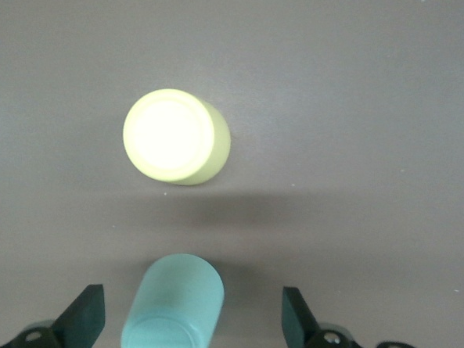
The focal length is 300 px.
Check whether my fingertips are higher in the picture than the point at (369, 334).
Yes.
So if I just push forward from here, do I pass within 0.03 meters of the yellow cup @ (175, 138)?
No.
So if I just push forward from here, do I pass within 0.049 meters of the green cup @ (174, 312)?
Yes.
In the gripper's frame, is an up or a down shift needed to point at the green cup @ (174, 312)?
down
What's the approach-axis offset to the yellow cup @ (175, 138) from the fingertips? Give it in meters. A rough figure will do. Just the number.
0.03
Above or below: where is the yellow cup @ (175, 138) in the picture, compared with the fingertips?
Above.
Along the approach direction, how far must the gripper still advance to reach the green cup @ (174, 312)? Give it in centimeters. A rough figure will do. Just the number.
2
